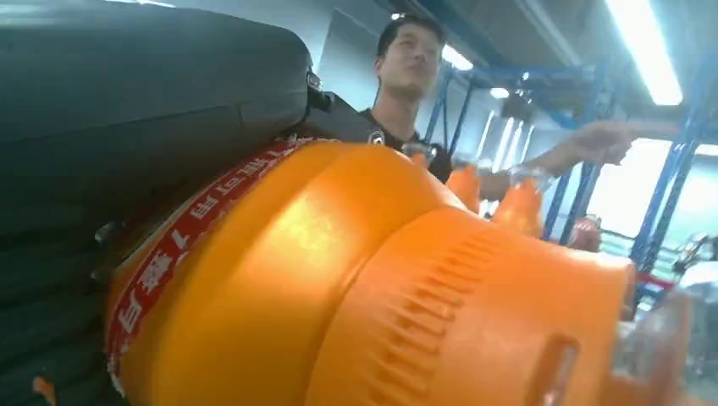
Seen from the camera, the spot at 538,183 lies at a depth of 54.7 cm.
